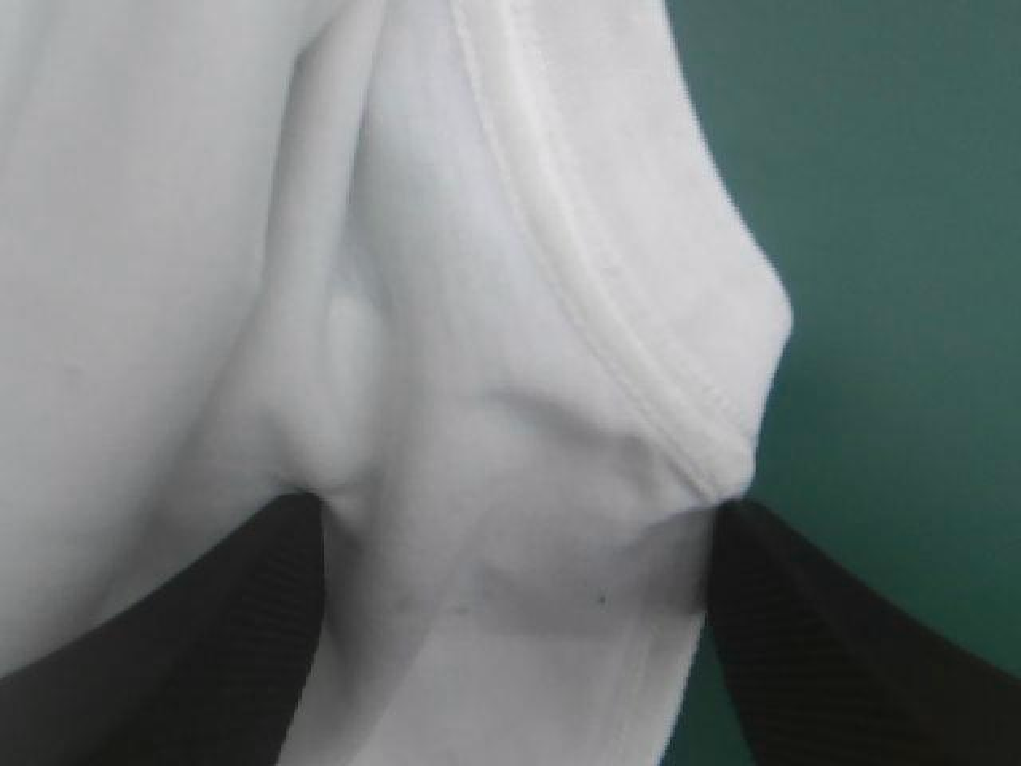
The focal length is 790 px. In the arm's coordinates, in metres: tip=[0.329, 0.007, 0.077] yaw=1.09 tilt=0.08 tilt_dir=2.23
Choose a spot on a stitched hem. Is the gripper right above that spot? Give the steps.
Stitched hem: at (638, 359)
Where the gripper would land: (517, 553)
Gap right in the picture ~ 0.017 m
Gap up in the picture ~ 0.032 m
Picture right, in the arm's axes = (cos(yaw), sin(yaw)) = (cos(1.09), sin(1.09)) = (0.462, 0.887)
Picture up, in the arm's axes = (-sin(yaw), cos(yaw)) = (-0.887, 0.462)
Move = gap right * picture right + gap up * picture up = 0.017 * (0.462, 0.887) + 0.032 * (-0.887, 0.462) = (-0.021, 0.030) m
Goal = tip + move = (0.329, 0.007) + (-0.021, 0.030) = (0.308, 0.037) m
Distance to move = sqrt((-0.021)**2 + 0.030**2) = 0.037 m
Lined up (within 0.02 m)? 0.037 >= 0.02, so no
